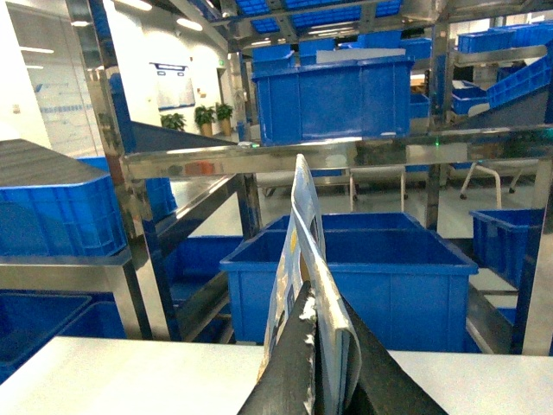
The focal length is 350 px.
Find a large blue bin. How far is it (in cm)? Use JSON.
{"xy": [348, 98], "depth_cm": 75.4}
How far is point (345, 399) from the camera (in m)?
0.076
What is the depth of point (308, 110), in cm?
77.9
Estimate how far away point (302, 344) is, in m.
0.072
